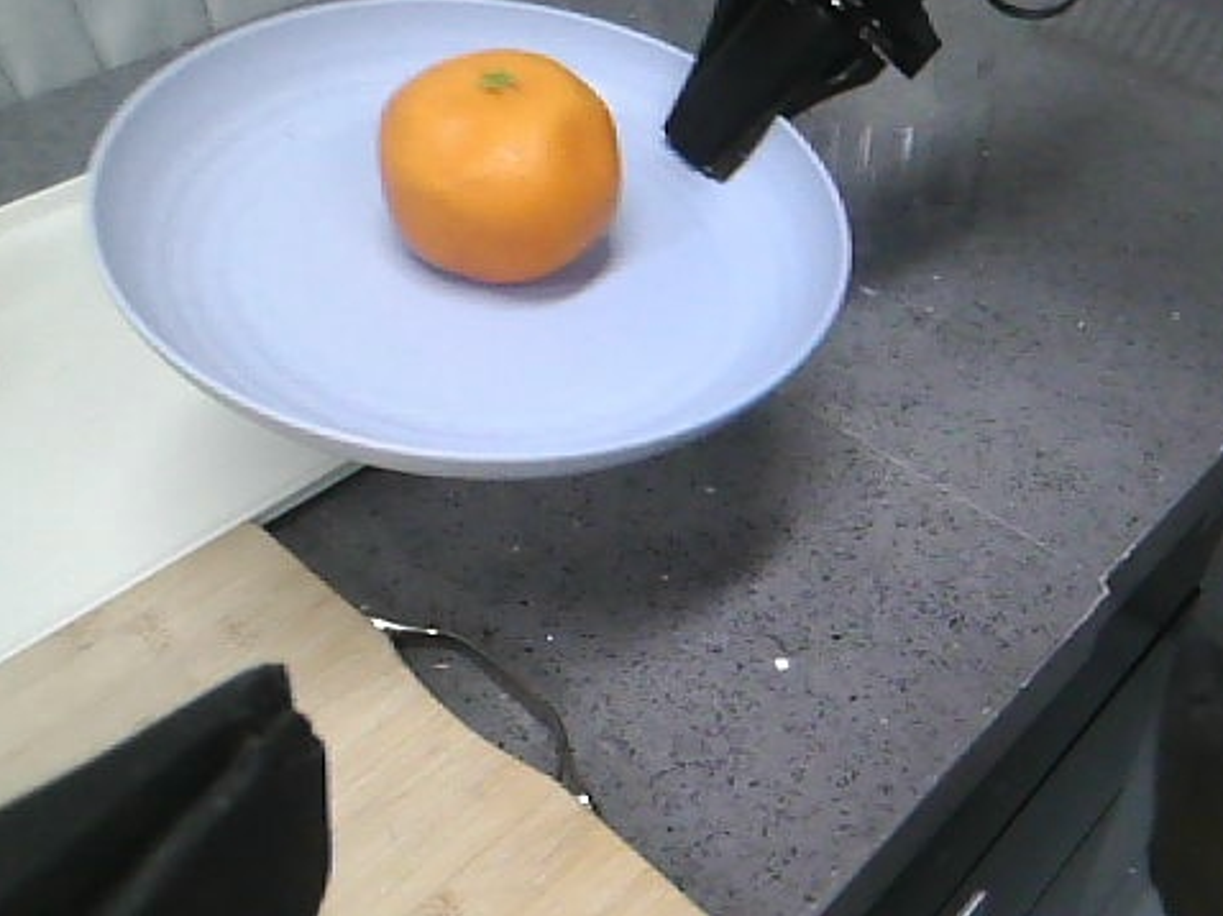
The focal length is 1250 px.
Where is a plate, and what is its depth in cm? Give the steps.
Pixel: (254, 257)
Endpoints: (95, 237), (848, 237)
Size in the image = 848 − 95 = 753 px
True size ≈ 21.5 cm
Depth = focal length × true size / size in the image = 1250 × 21.5 / 753 = 35.7 cm
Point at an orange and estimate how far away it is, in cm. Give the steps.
Pixel: (500, 165)
Endpoints: (385, 183), (618, 150)
Size in the image = √((618 − 385)² + (183 − 150)²) = 235 px
True size ≈ 7.1 cm
Depth = focal length × true size / size in the image = 1250 × 7.1 / 235 = 37.8 cm
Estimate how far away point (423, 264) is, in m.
0.397
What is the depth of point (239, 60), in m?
0.400
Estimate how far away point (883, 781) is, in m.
0.393
